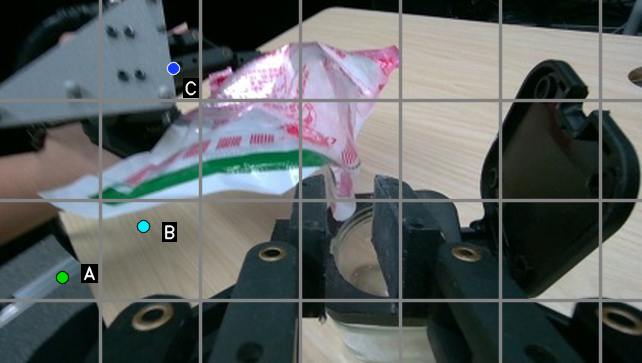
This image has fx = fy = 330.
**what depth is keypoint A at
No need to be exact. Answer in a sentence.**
Looking through the camera, keypoint A is about 48 inches away.

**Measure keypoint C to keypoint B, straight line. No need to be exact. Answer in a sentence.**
The distance of keypoint C from keypoint B is about 8 inches.

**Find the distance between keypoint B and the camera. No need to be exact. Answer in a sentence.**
From where the picture was taken, keypoint B is about 14 inches away.

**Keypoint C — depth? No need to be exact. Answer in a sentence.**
From the look of it, keypoint C is 9 inches from the camera.

